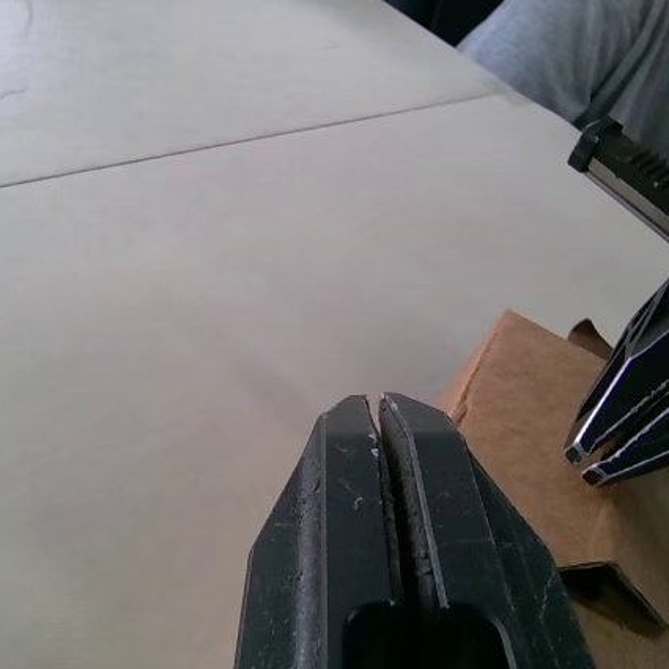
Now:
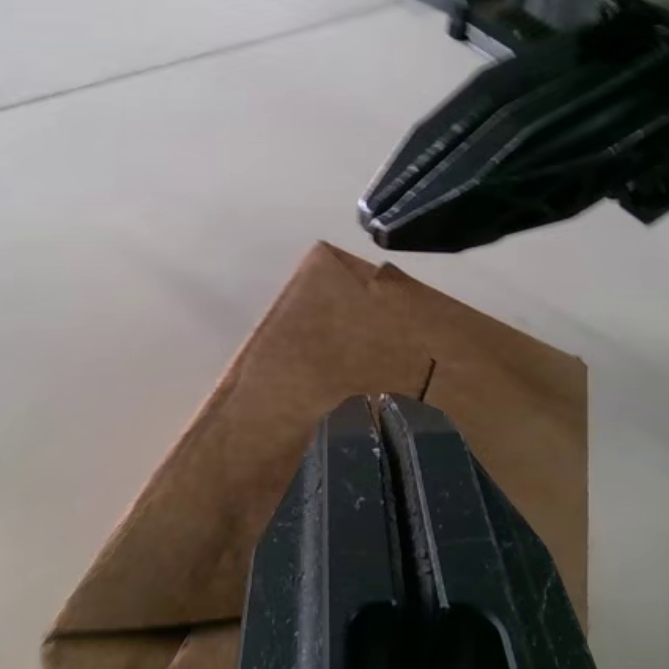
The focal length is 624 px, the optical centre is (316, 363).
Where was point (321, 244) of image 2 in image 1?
[509, 312]
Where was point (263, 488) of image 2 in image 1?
hidden
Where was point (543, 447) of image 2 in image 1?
out of view
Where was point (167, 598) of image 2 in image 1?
hidden
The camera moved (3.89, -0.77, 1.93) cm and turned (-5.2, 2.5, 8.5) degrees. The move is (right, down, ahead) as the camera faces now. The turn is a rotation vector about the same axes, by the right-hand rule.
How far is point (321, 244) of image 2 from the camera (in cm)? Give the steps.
In image 1: (509, 312)
Lens distortion: small
With the camera's turn undone = (509, 312) rotated by (5.2, -2.5, -8.5) degrees = (468, 229)
Shift in x = 468 - 321 = 147 px
Pixels from centre = 468 - 316 = 152 px
Depth = (focal length * move right - pixels from centre * move ahead) / shift = (624 * 3.89 - 152 * 1.93) / 147 = (2427.36 - 293.36) / 147 = 2134 / 147 = 14.5 cm
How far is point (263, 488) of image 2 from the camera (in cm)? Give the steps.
In image 1: hidden, so can't triangulate
Depth ≈ 9.9 cm
